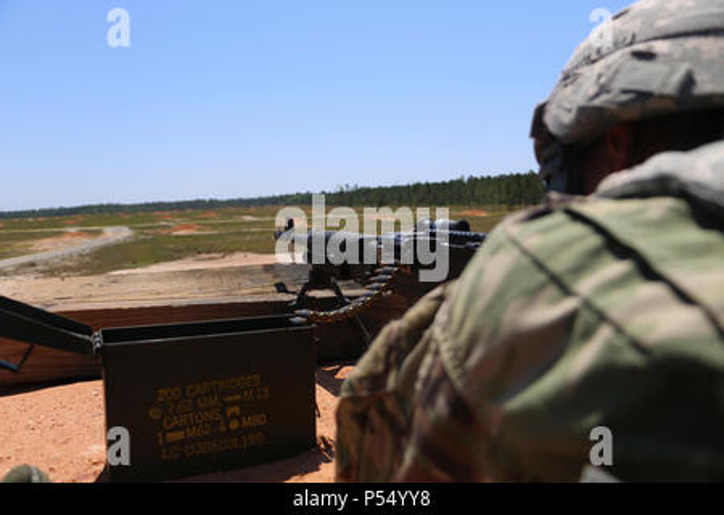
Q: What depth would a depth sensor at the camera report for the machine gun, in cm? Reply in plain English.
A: I'd estimate 211.0 cm.
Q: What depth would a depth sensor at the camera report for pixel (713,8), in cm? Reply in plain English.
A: I'd estimate 96.7 cm.
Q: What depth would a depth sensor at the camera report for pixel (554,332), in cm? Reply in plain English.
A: I'd estimate 84.9 cm.
